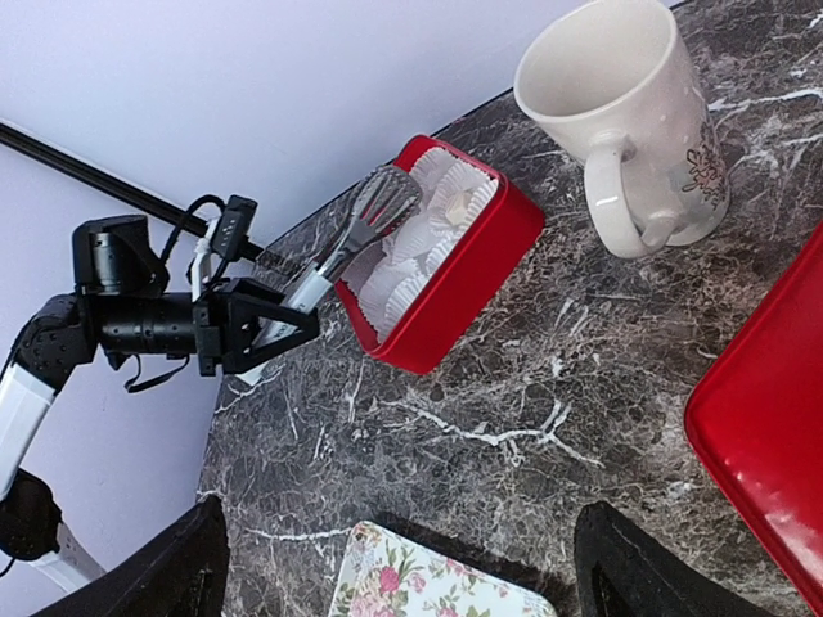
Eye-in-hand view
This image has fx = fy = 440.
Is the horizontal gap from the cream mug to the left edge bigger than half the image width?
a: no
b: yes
b: yes

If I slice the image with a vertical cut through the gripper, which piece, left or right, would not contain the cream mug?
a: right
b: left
b: left

